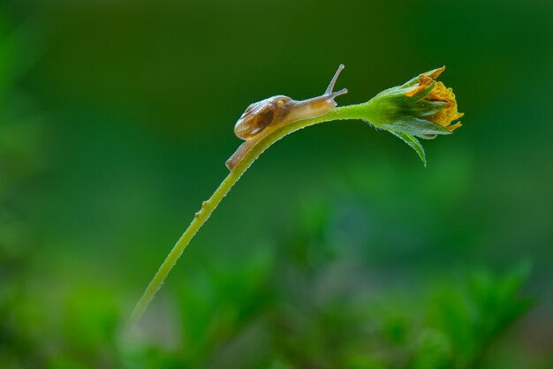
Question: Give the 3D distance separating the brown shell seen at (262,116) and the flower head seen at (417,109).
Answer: The distance from the brown shell seen at (262,116) to the flower head seen at (417,109) is 24 mm.

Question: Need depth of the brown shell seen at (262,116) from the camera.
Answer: The range from the camera to the brown shell seen at (262,116) is 160 mm.

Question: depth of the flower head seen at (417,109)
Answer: Seen from the camera, the flower head seen at (417,109) lies at a depth of 164 mm.

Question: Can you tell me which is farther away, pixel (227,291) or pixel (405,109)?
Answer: Of pixel (227,291) and pixel (405,109), the one farther from the camera is pixel (227,291).

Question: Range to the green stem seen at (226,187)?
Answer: The green stem seen at (226,187) has a depth from the camera of 151 mm.

